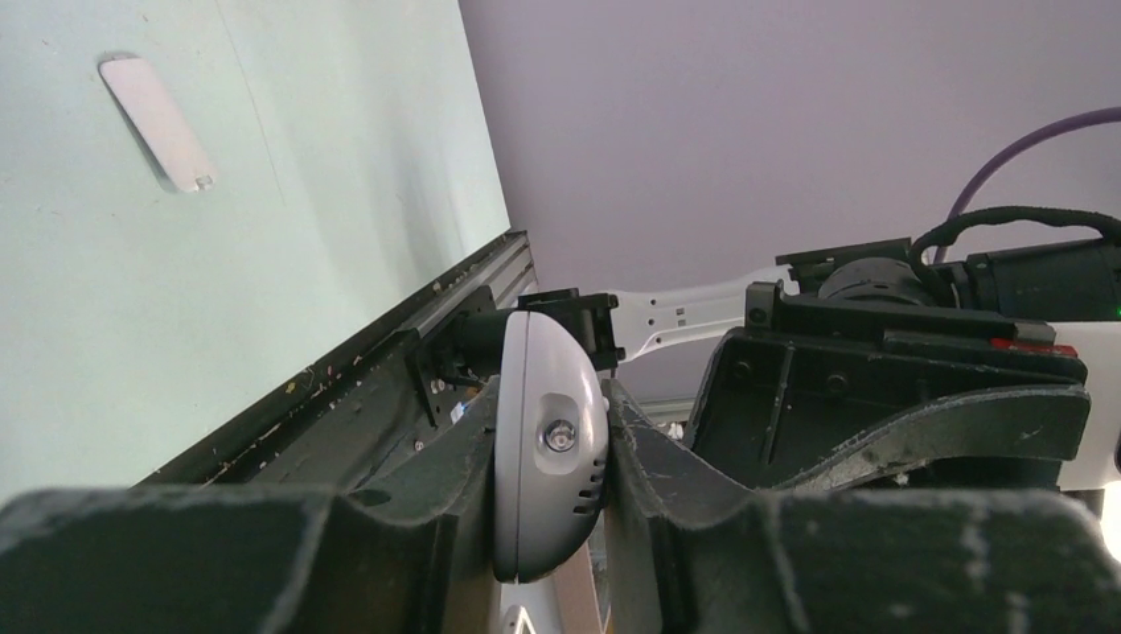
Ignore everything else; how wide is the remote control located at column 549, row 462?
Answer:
1.9cm
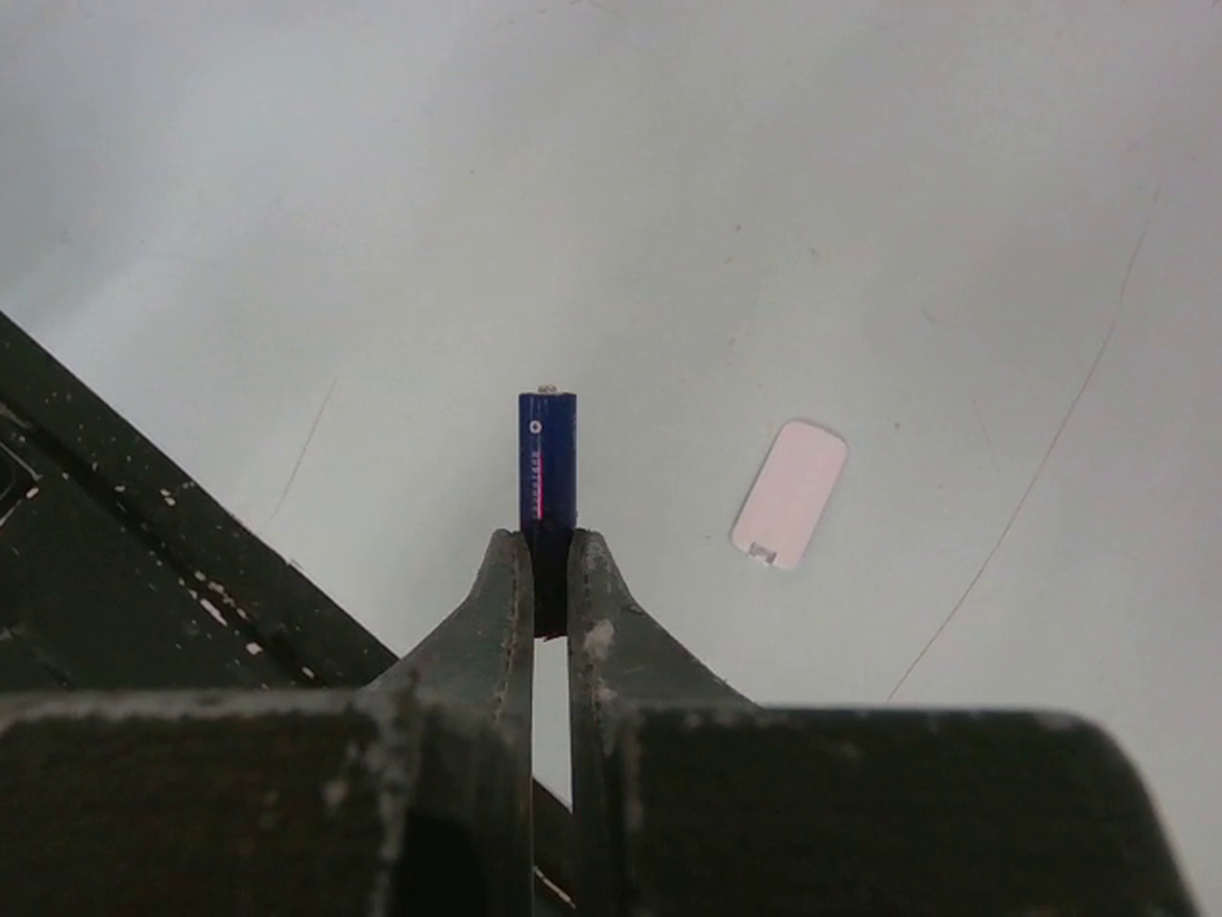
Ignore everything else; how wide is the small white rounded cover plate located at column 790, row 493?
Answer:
2.8cm
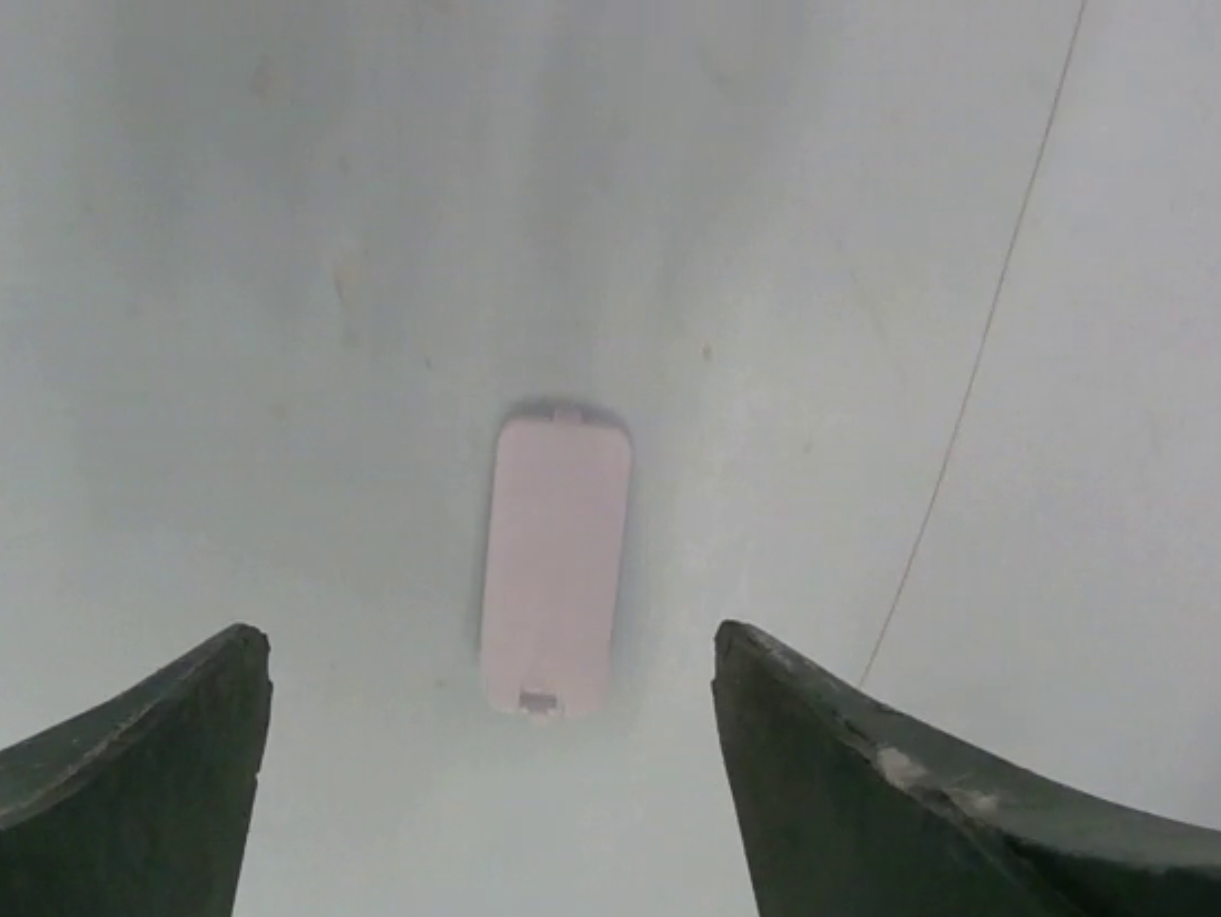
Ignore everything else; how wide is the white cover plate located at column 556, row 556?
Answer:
2.8cm
